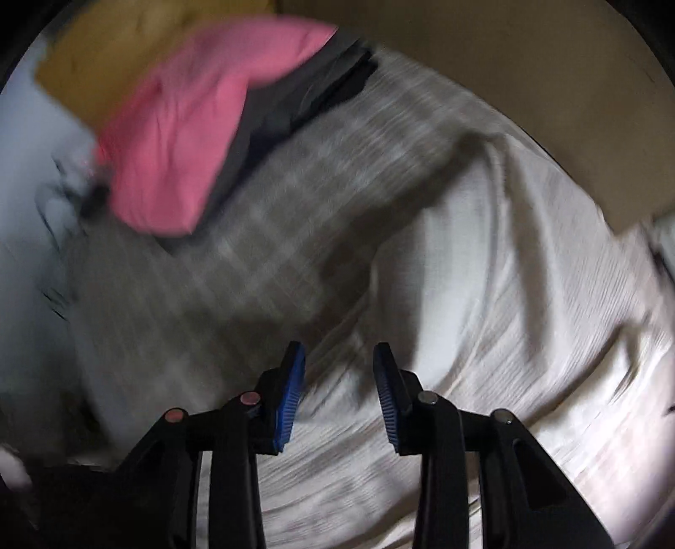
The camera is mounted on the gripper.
<question>The point at x=152, y=287 vs the point at x=425, y=261: is the first one nearer the camera?</question>
<answer>no</answer>
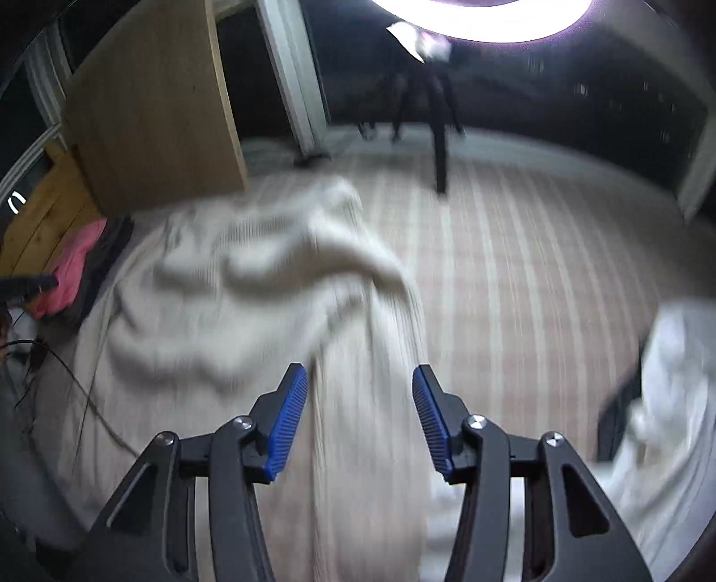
<question>The point at x=483, y=230 vs the point at x=329, y=510: is the first one nearer the camera?</question>
<answer>no</answer>
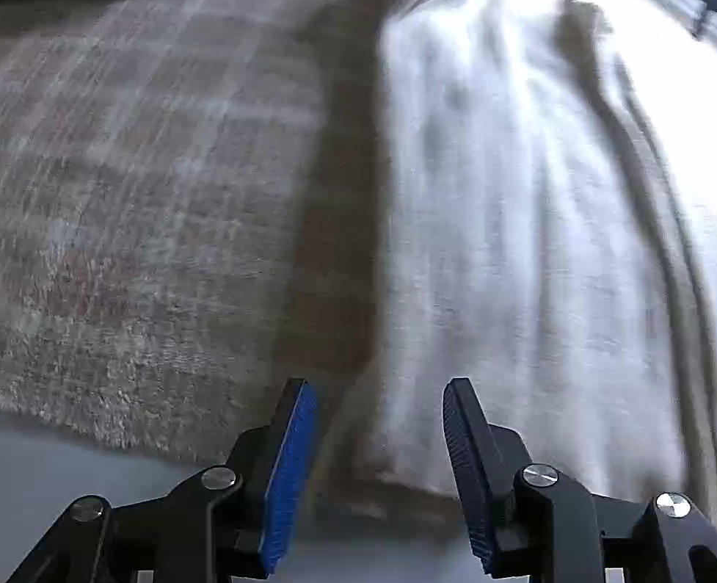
<question>The point at x=118, y=498 vs the point at x=100, y=276: is the first one nearer the camera?</question>
<answer>yes</answer>
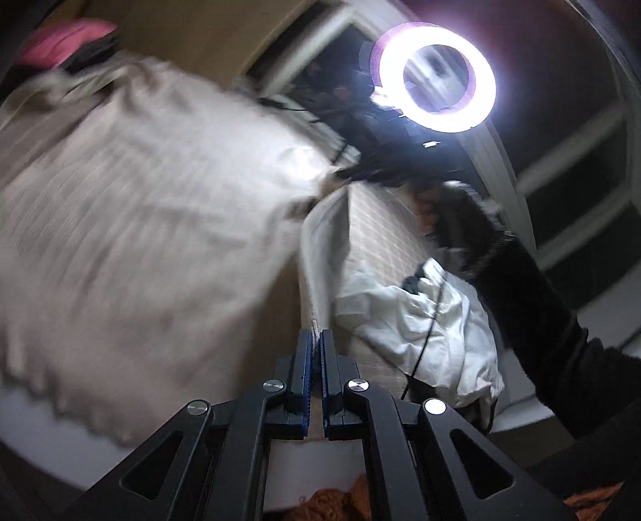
<question>The point at x=159, y=242 vs the point at x=371, y=233: is the first one nearer the camera?</question>
<answer>yes</answer>
